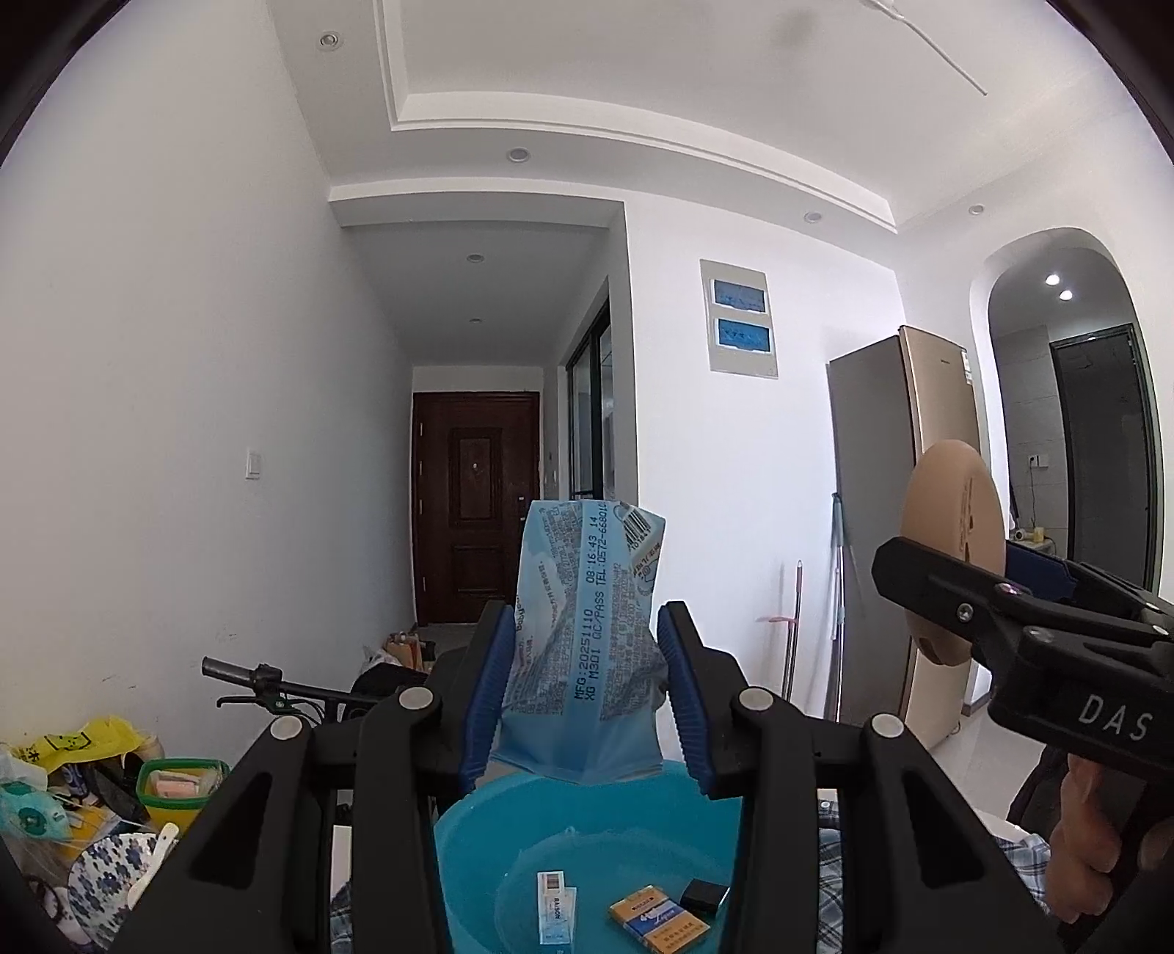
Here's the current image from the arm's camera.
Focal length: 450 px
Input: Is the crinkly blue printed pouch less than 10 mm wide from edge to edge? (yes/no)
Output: No
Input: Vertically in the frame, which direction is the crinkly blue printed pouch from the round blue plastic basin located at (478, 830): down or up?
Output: Up
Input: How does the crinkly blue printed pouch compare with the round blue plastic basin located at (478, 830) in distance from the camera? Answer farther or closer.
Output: Closer
